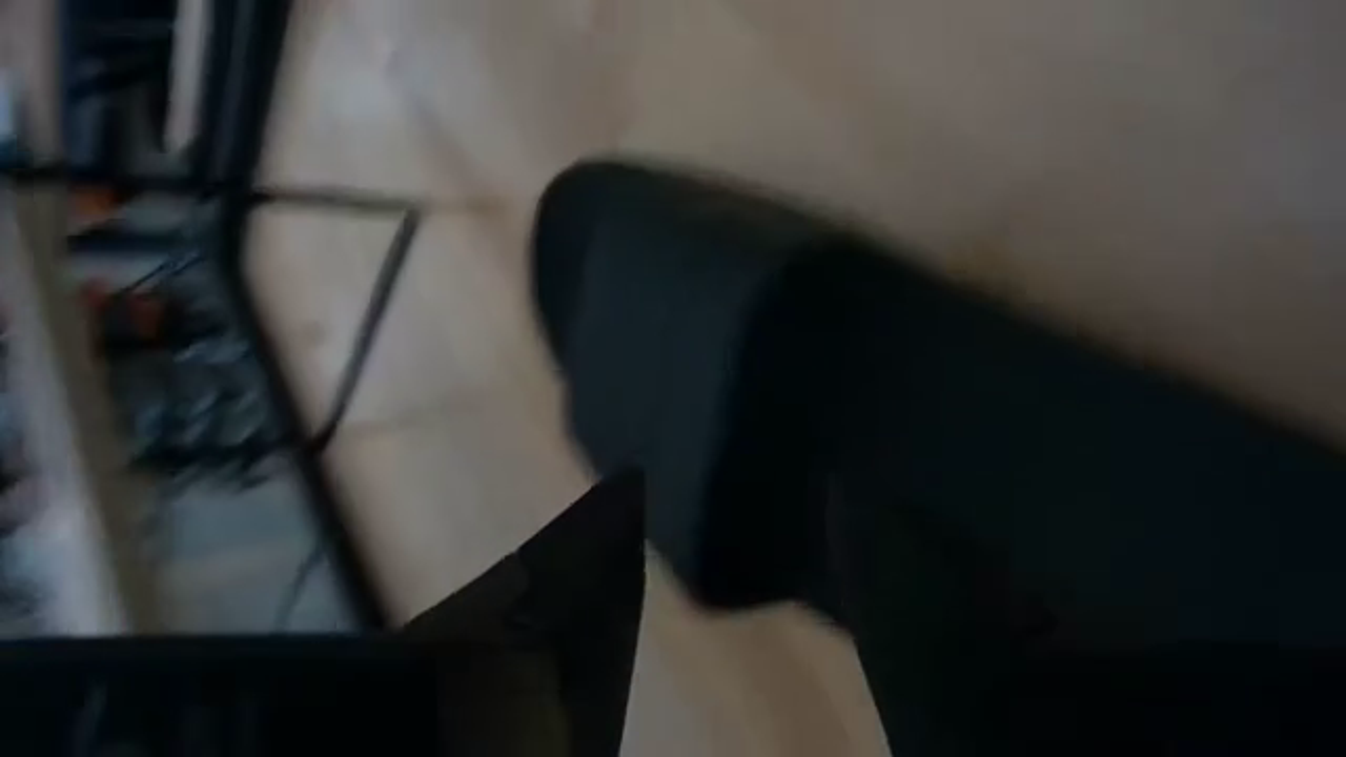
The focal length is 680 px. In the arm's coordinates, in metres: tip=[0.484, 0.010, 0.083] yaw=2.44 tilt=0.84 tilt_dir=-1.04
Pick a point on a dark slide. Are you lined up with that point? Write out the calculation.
Dark slide: pixel (884, 463)
Spot straight below the gripper: (925, 451)
Offset right in the picture ≈ -0.011 m
Offset up in the picture ≈ -0.004 m
Picture right, in the arm's axes = (cos(yaw), sin(yaw)) = (cos(2.44), sin(2.44)) = (-0.764, 0.645)
Picture up, in the arm's axes = (-sin(yaw), cos(yaw)) = (-0.645, -0.764)
Move = offset right × picture right + offset up × picture up = -0.011 × (-0.764, 0.645) + (-0.004) × (-0.645, -0.764) = (0.011, -0.004) m
New position = tip + move = (0.484, 0.010) + (0.011, -0.004) = (0.495, 0.006) m
Distance to move = √(0.011² + (-0.004)²) = 0.012 m
Lined up (within 0.02 m)? 0.012 < 0.02, so yes
